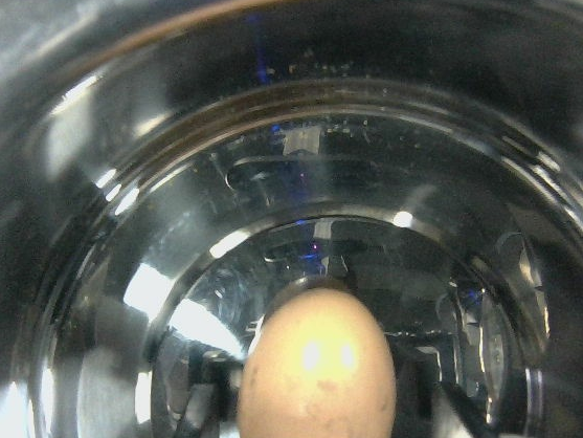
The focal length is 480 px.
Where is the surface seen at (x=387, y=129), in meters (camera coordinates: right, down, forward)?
(0.028, -0.026, 0.143)

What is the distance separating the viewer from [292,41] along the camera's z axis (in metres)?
0.107

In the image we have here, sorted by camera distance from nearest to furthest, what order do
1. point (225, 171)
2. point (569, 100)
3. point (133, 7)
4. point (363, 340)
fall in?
point (133, 7) < point (569, 100) < point (363, 340) < point (225, 171)

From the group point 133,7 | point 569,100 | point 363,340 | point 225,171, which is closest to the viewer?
point 133,7

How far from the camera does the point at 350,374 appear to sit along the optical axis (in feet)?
0.397

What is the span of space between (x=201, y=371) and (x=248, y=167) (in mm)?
69

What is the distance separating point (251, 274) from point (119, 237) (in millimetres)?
43

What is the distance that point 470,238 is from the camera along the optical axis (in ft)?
0.513

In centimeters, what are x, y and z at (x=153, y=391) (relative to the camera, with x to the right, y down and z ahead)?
(-4.7, 5.8, 16.1)

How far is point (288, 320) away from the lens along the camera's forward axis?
0.132 m

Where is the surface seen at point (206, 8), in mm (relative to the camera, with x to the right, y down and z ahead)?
(-15, -37, 85)

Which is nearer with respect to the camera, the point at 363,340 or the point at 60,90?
the point at 60,90

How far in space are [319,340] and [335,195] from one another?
0.050 metres

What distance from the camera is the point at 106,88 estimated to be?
0.316 ft

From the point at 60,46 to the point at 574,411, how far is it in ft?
0.562

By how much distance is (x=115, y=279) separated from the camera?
0.149 metres

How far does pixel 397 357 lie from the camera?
155mm

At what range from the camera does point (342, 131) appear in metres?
0.145

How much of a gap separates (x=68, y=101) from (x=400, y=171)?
9.7cm

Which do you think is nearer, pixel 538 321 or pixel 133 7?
pixel 133 7

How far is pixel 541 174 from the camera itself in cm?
13.6

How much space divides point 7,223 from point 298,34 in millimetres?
76

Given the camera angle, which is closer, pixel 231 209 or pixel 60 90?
pixel 60 90
